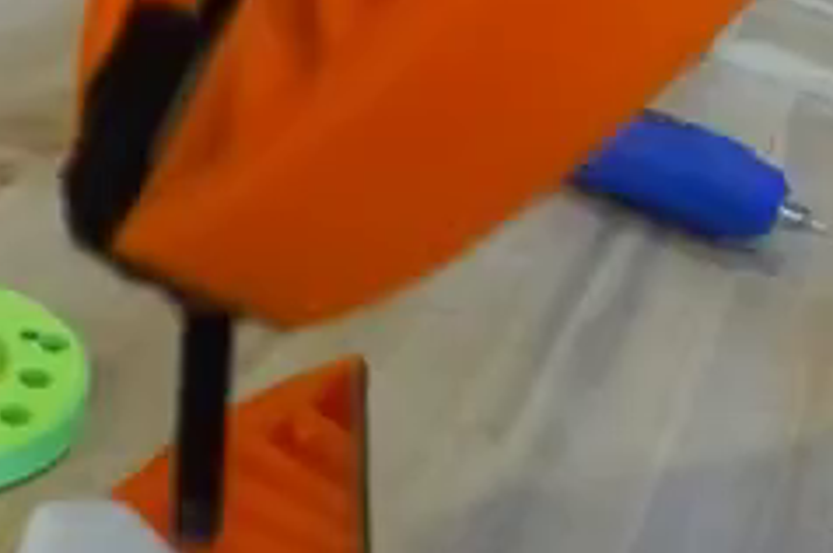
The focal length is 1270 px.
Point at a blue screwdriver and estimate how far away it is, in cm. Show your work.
Position in the image: (670, 169)
Edge pixels: (687, 228), (720, 136)
Size in the image = sqrt((720 - 687)^2 + (228 - 136)^2) = 98 px
Actual size ≈ 4.5 cm
Distance from the camera = focal length * actual size / size in the image = 1270 * 4.5 / 98 = 58.3 cm
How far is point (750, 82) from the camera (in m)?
0.791
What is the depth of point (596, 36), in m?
0.094
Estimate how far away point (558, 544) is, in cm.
42.3
